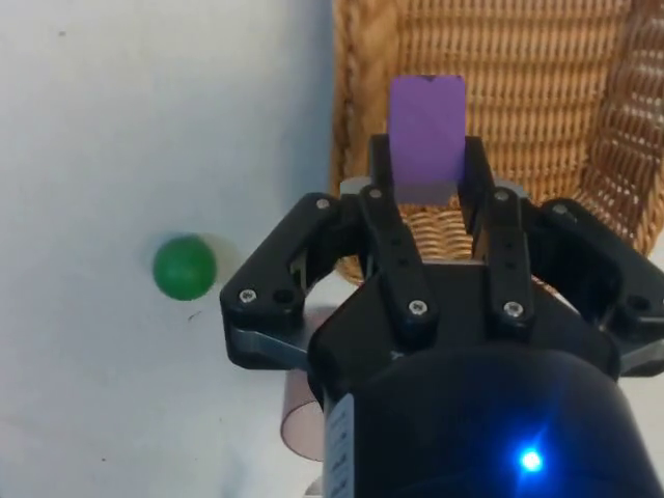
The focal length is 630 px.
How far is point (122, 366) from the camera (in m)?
0.529
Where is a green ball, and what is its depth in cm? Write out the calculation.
Position in the image: (185, 265)
Endpoints: (184, 236), (184, 300)
Apparent size = 300 − 236 = 64 px
Physical size ≈ 4.5 cm
Depth = focal length × physical size / apparent size = 630 × 4.5 / 64 = 44.3 cm
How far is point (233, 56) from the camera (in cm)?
37.0
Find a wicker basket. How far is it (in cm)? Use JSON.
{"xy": [563, 75], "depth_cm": 36.9}
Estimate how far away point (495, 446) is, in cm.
10.2
